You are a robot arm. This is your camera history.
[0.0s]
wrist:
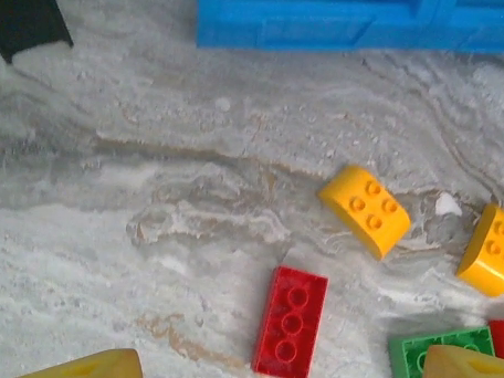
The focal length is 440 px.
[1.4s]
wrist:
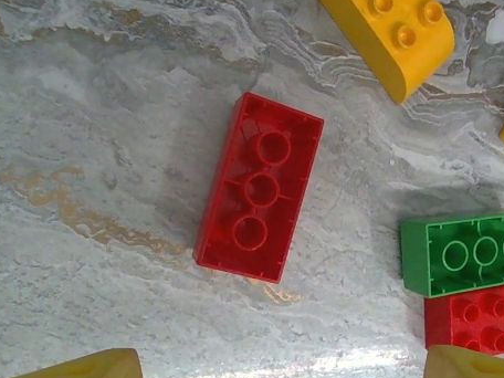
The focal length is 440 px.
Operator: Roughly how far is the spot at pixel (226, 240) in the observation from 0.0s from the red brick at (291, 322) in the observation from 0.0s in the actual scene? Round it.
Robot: Approximately 3 inches.
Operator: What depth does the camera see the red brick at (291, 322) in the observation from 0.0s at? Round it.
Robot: Approximately 10 inches.
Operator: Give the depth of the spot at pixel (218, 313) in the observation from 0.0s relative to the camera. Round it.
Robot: Approximately 11 inches.
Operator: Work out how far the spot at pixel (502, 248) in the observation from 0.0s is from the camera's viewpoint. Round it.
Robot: Approximately 11 inches.
